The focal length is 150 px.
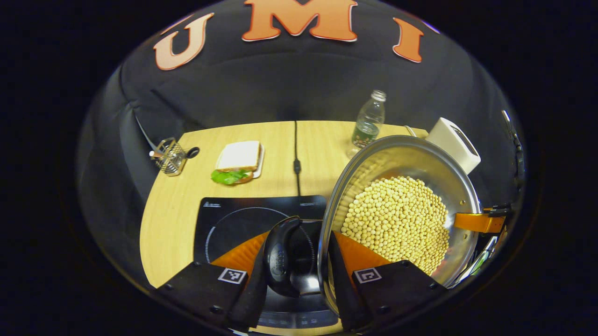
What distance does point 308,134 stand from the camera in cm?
42.2

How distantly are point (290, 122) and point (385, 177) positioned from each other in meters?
0.371

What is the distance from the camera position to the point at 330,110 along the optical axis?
47.2 centimetres

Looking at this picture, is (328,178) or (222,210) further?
(328,178)

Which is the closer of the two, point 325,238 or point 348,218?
point 325,238

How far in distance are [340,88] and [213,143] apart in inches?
17.53

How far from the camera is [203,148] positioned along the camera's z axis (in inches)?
15.63

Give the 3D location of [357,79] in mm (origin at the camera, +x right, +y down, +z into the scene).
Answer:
(182, -319, 355)

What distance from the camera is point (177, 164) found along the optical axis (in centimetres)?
32.4

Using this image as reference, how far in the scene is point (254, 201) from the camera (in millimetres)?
237

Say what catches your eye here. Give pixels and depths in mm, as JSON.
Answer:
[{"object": "light wooden table", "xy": [173, 210], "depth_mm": 250}, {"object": "white plate", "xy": [258, 170], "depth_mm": 320}]

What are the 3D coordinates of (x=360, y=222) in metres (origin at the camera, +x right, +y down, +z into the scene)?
(0.071, 0.067, 0.149)

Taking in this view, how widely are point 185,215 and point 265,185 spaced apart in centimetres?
20.5

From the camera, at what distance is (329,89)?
40.4 centimetres

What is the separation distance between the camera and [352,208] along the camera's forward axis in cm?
15.9

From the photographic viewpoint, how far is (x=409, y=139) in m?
0.137

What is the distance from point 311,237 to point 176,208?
312mm

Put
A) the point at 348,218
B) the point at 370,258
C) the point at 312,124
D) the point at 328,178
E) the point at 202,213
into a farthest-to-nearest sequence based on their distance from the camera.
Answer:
1. the point at 312,124
2. the point at 328,178
3. the point at 202,213
4. the point at 348,218
5. the point at 370,258
